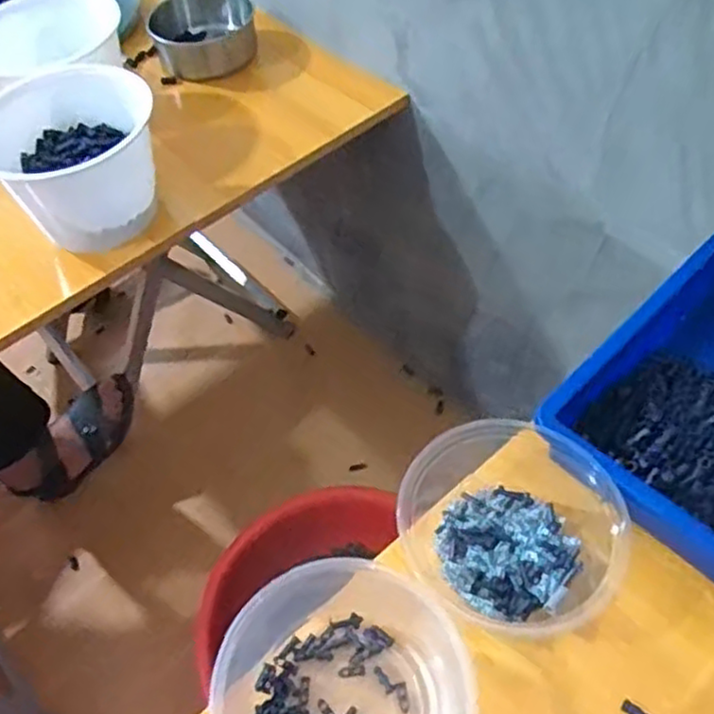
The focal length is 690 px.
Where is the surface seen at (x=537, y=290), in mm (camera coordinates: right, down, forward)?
(217, -80, 850)

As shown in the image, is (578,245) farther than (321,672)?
Yes

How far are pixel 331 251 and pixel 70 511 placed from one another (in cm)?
61.8

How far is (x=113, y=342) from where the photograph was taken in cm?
136.1

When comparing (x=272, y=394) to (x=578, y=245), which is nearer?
(x=578, y=245)

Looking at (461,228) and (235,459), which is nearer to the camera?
(461,228)

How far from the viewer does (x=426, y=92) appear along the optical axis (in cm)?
77.8

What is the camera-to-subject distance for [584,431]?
516 millimetres

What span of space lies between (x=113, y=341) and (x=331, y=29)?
0.78 meters

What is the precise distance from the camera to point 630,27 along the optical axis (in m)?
0.56

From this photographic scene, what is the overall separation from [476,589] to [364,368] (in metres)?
0.75

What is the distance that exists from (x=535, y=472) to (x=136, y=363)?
738 millimetres

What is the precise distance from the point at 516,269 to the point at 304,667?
0.56m

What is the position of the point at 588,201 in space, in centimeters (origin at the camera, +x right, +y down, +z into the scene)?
(22.5, -15.2, 68.8)

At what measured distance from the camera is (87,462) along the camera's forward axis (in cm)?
104.9

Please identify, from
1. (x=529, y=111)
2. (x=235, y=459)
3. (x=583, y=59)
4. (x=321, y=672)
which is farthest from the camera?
(x=235, y=459)

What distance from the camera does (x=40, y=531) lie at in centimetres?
110.2

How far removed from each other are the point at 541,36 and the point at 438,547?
0.45m

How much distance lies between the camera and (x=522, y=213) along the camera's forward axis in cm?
78.6

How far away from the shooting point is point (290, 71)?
877 mm

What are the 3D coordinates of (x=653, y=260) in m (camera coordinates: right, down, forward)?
(0.275, -0.090, 0.662)

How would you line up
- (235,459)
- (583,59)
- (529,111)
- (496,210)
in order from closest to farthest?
(583,59) < (529,111) < (496,210) < (235,459)

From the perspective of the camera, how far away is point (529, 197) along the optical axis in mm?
757
